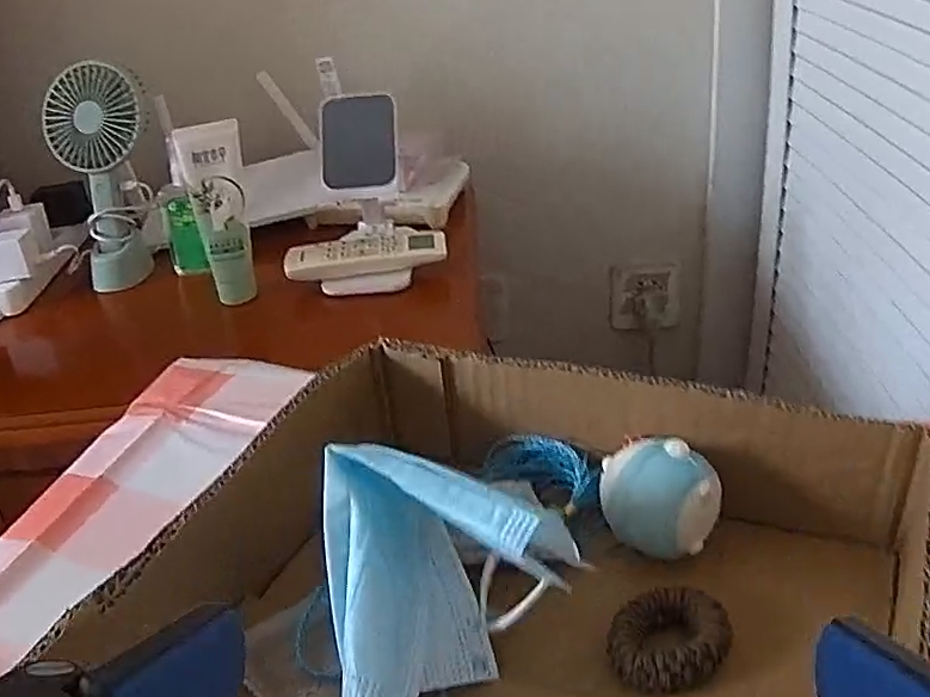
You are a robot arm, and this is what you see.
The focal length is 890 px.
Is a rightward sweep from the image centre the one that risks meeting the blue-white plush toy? yes
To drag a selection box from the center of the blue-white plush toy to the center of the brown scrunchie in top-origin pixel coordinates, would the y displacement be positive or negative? positive
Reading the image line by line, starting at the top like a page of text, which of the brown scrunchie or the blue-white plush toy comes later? the brown scrunchie
